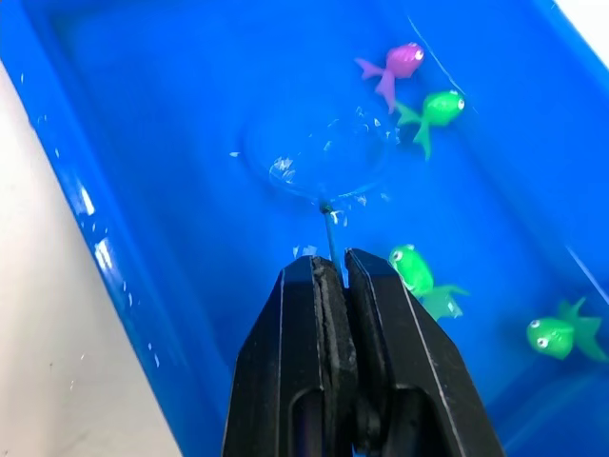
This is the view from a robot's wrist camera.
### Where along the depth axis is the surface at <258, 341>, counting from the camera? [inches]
2.5

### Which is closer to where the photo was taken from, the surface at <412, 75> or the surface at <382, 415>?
surface at <382, 415>

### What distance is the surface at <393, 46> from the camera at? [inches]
7.9

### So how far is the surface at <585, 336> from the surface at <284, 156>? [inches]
6.5

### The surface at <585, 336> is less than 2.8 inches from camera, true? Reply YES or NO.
NO.

